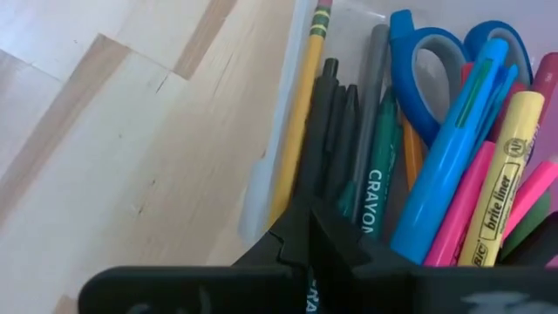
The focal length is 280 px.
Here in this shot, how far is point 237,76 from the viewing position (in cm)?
12.5

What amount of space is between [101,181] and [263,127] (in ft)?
0.228

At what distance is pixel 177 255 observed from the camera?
0.114 meters

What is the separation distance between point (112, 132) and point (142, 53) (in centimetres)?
3.6

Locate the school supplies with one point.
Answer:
[418,166]

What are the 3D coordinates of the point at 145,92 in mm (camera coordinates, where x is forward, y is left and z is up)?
(119, 57, 28)

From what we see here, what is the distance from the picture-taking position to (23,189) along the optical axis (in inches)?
4.33

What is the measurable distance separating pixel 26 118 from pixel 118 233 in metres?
0.059

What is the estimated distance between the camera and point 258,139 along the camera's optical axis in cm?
12.3

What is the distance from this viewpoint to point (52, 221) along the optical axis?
110mm

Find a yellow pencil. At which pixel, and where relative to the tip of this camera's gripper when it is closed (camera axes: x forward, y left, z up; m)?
(303, 110), offset (0.003, 0.001, 0.038)

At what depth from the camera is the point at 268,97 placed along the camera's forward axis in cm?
12.6

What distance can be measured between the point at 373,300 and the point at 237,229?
7.7 centimetres

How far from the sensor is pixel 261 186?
121 millimetres

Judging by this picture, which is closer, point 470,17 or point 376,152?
point 376,152

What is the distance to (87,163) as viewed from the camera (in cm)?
11.4

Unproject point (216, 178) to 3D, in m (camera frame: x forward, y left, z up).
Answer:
(0.119, 0.026, -0.008)

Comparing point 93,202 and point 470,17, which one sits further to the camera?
point 470,17
